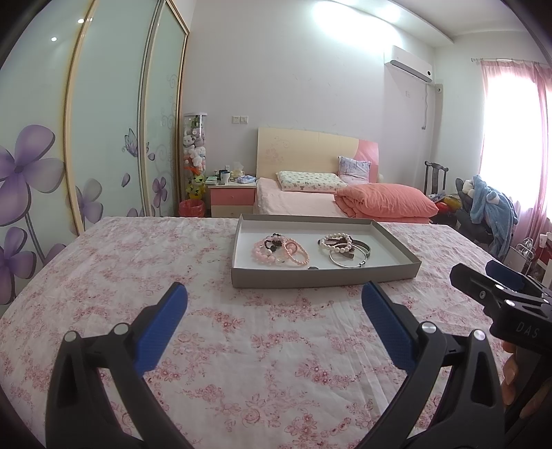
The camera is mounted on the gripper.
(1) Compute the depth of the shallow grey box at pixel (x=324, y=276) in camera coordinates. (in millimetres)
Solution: about 293 millimetres
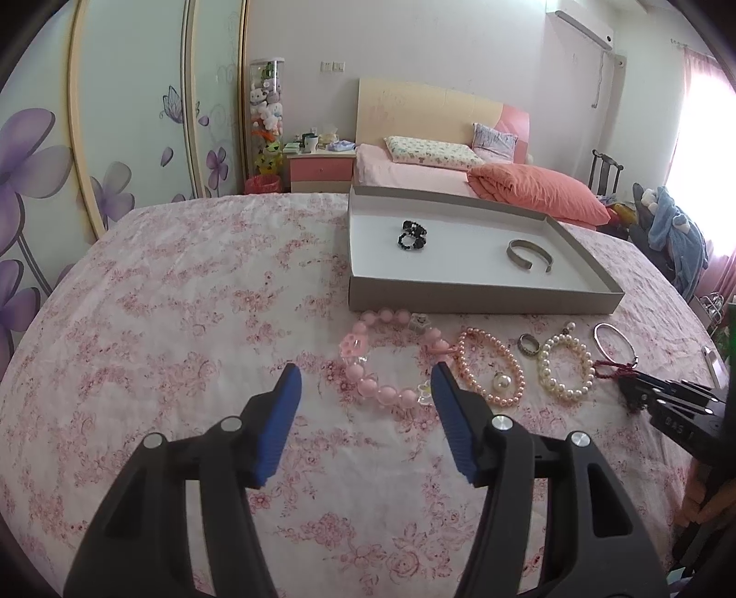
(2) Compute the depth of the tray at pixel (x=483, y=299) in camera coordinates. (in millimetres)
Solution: about 222 millimetres
